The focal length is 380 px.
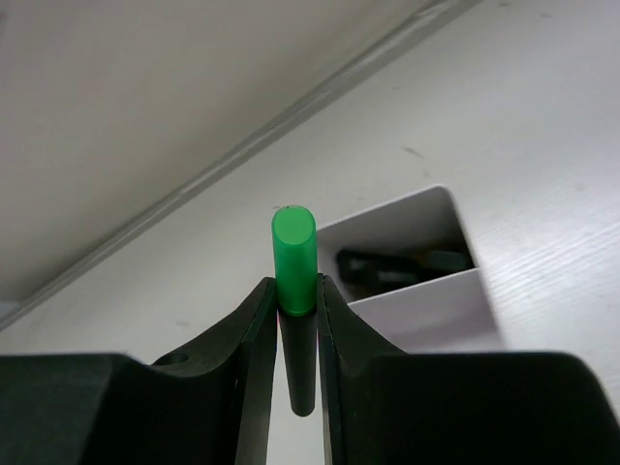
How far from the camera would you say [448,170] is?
1.181 feet

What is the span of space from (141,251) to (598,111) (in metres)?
0.55

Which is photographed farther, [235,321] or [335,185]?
[335,185]

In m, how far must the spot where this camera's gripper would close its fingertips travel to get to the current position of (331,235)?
0.11

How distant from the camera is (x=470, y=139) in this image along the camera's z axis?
35.9 cm

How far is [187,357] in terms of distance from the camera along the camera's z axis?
73mm

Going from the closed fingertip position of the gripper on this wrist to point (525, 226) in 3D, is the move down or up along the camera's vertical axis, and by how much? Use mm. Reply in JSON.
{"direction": "up", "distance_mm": 27}

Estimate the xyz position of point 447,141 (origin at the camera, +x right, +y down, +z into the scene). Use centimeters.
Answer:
(13.1, -9.0, 37.0)

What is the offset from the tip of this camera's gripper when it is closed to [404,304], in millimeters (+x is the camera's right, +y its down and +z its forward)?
(68, 28, 108)

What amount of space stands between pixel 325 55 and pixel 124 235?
1.308 feet

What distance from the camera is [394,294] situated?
23.4 centimetres

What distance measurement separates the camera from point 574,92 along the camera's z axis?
1.068 ft

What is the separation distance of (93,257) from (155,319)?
0.722 ft

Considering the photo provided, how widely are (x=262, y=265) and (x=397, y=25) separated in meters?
0.33

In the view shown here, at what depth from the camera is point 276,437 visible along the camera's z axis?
1.181ft

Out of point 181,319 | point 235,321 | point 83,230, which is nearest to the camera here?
point 235,321

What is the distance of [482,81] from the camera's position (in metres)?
0.37

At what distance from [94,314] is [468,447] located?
2.071ft

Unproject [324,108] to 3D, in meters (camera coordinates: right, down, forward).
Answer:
(0.015, -0.153, 0.463)

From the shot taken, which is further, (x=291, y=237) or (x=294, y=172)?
(x=294, y=172)

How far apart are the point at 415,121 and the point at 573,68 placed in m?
0.14

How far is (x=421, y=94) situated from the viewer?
0.40 metres

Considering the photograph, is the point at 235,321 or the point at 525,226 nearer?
the point at 235,321

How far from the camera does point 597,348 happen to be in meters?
0.27

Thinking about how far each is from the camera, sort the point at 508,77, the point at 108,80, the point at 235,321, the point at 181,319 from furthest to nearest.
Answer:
the point at 181,319, the point at 108,80, the point at 508,77, the point at 235,321

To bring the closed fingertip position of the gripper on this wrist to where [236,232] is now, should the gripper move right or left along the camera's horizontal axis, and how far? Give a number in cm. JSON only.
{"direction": "left", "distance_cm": 8.6}

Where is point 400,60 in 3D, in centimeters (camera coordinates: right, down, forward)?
(10.0, -19.7, 42.8)
